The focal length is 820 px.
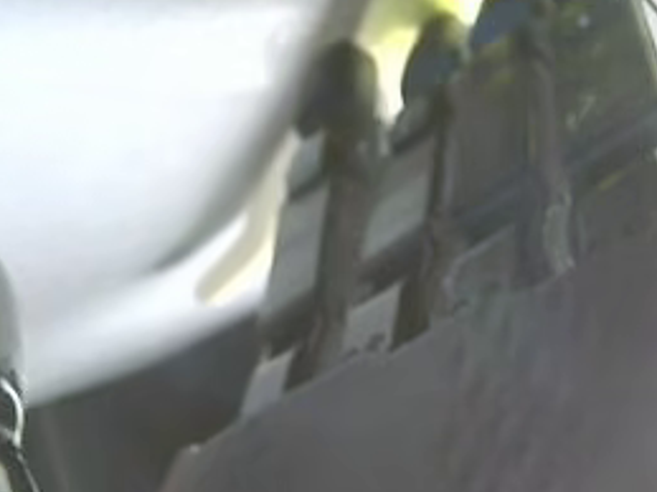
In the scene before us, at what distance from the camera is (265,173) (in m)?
0.324

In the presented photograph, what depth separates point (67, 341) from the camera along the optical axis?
1.761 ft

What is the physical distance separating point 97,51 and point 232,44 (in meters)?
0.035

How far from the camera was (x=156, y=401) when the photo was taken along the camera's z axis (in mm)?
903

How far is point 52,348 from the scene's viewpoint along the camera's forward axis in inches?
21.57

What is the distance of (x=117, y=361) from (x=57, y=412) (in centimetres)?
13.5

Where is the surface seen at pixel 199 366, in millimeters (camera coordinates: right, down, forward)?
(-143, 132, 919)

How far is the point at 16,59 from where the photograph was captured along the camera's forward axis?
0.169 metres

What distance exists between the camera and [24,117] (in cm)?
19.7

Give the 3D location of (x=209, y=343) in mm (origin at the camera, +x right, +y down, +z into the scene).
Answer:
(-128, 104, 887)

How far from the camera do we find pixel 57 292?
1.282 ft

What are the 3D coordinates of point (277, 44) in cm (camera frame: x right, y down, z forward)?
(-1.3, -5.2, 21.0)

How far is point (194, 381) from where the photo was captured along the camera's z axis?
0.918 m

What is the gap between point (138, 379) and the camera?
0.899 meters
